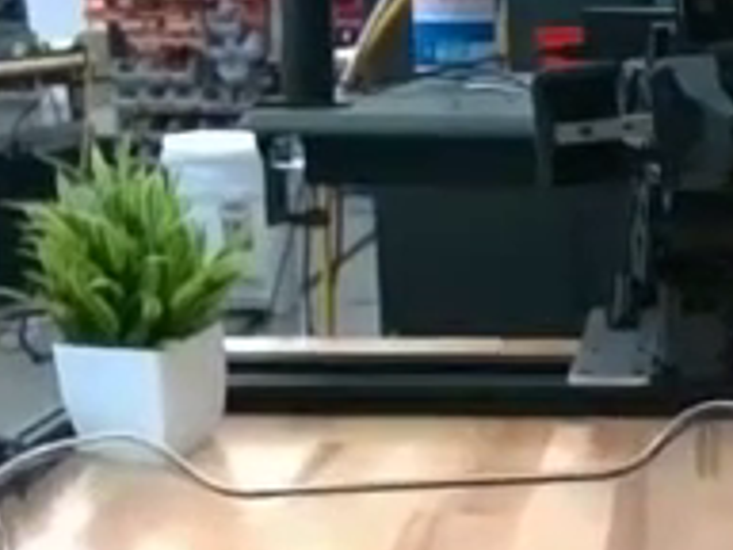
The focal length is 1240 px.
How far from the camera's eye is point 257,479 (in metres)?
0.53

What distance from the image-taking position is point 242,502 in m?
0.51

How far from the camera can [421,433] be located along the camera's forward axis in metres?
0.56

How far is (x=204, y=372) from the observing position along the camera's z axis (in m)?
0.64

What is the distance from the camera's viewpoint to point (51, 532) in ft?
1.65
